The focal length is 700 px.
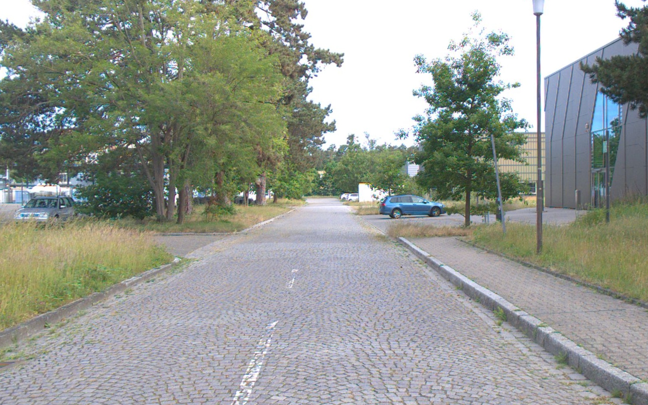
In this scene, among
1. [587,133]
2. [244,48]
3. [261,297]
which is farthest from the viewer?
[587,133]

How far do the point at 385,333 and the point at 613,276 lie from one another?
15.6ft

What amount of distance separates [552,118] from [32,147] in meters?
36.9

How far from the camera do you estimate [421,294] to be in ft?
36.9

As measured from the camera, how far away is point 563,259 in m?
13.4

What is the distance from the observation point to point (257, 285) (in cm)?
1213

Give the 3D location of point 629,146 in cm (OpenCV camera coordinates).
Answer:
(1758, -306, 3954)

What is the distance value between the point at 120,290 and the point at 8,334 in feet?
13.9

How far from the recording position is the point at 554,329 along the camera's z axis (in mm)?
7612

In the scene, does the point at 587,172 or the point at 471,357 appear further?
the point at 587,172

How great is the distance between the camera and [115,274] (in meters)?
13.1

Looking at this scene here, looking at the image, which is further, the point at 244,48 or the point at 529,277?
the point at 244,48

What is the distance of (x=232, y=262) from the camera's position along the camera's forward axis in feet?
54.9

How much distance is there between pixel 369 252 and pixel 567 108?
118 feet

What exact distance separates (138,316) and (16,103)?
29.3 meters

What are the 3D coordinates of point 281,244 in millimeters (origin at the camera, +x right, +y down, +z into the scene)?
(-1317, 1250, 22093)

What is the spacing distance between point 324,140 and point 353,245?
2041 inches

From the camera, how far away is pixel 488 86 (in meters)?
25.9

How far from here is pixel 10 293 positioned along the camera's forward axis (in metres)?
9.60

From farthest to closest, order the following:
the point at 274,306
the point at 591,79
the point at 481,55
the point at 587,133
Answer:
the point at 587,133, the point at 481,55, the point at 591,79, the point at 274,306

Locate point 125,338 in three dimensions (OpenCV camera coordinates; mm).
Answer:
(-2230, 1457, 8017)

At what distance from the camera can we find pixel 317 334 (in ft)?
25.5

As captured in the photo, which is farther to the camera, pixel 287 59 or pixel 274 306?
pixel 287 59
